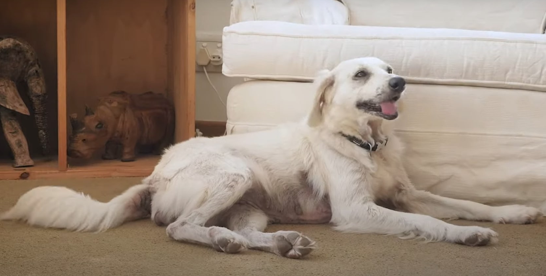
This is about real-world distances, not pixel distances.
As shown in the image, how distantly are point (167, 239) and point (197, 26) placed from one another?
177 centimetres

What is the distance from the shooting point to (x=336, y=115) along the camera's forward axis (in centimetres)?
172

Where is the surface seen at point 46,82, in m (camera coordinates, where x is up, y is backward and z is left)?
(0.26, -2.76, 1.05)

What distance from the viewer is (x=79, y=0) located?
111 inches

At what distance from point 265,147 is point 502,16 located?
1.53 meters

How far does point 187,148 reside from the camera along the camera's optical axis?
1.75 metres

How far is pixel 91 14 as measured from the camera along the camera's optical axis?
286cm

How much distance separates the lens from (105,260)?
1.36 meters

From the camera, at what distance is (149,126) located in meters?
2.68

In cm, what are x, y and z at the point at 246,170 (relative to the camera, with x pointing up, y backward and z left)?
(-9, -165, 7)

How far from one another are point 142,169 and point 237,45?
2.45 feet

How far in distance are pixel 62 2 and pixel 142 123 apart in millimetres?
642

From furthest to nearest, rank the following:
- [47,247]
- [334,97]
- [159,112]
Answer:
[159,112], [334,97], [47,247]

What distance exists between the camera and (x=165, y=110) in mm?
2749

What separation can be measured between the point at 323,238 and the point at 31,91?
1.52 m

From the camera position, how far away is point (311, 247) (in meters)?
1.39

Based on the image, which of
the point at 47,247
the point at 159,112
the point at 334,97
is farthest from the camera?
the point at 159,112

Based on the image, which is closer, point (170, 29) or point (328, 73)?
point (328, 73)

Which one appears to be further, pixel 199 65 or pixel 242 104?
pixel 199 65

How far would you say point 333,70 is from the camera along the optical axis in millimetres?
1748

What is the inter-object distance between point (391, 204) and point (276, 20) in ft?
3.20

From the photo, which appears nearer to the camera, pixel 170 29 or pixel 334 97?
pixel 334 97

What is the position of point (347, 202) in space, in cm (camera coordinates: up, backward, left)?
(-18, -163, -20)
